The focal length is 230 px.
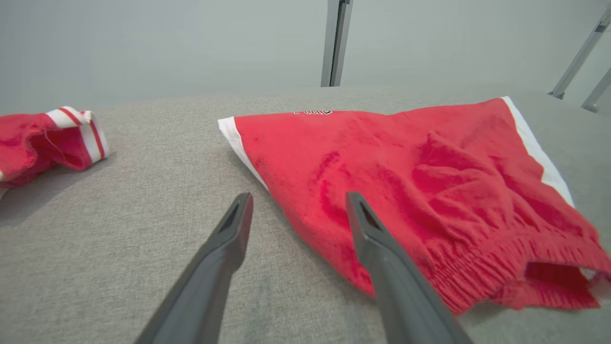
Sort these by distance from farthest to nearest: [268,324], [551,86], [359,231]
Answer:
[551,86] → [268,324] → [359,231]

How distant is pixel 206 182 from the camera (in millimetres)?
196

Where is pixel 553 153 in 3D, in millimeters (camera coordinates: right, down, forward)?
(297, -36, 265)

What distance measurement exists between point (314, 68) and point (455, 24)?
1.457ft

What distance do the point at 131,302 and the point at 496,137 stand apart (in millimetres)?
348

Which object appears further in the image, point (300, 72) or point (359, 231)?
point (300, 72)

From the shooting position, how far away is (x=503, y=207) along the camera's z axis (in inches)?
5.71

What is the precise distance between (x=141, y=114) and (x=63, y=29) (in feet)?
1.391

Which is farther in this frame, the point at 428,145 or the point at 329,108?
the point at 329,108

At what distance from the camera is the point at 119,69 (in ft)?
1.775

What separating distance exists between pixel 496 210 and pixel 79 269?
10.46 inches

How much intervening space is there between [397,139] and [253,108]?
188 millimetres

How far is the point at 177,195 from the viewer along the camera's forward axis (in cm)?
18.4

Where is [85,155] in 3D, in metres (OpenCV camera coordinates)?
(-0.192, -0.024, 0.197)

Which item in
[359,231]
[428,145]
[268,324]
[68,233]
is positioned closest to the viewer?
[359,231]

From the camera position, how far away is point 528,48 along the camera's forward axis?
77.1 cm

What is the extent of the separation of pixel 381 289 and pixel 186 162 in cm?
20.4

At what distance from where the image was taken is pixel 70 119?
0.172 m

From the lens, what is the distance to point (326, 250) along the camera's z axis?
0.139 meters

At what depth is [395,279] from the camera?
0.214 feet

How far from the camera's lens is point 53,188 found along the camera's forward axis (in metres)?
0.186

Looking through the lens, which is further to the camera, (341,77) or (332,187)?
(341,77)

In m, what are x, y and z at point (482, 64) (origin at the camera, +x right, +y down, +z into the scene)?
(0.611, -0.410, 0.780)
